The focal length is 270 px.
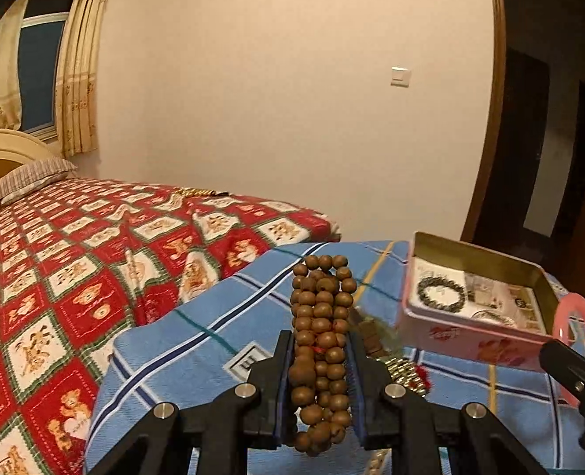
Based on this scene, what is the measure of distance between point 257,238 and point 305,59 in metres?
1.190

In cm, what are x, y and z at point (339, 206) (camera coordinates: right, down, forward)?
(24.0, -16.1, 139.2)

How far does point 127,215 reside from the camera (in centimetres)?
45.9

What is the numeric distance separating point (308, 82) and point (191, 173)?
3.179ft

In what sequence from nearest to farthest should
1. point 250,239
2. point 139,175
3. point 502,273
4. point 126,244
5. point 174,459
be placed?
1. point 174,459
2. point 502,273
3. point 126,244
4. point 250,239
5. point 139,175

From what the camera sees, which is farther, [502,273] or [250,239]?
[250,239]

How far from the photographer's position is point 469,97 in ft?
2.982

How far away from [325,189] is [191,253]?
1139 millimetres

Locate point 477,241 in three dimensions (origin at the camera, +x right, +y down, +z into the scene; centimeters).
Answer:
(167.9, -1.1, 205.7)

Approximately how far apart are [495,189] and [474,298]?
269.8cm

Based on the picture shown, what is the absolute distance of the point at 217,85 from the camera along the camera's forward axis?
139.8 cm

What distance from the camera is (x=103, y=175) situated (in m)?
1.721

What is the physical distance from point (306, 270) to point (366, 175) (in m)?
1.237

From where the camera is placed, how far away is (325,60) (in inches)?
44.27

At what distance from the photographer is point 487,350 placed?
176 mm

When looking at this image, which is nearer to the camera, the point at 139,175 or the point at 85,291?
the point at 85,291

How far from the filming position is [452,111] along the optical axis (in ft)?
3.198

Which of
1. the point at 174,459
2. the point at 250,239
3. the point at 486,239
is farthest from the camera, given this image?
the point at 486,239

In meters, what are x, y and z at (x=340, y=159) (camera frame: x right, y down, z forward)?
(0.231, -0.392, 1.294)

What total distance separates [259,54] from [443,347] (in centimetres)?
155.6

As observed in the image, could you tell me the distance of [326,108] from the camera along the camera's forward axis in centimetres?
122.3

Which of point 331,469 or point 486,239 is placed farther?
point 486,239

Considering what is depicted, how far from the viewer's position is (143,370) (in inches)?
5.84
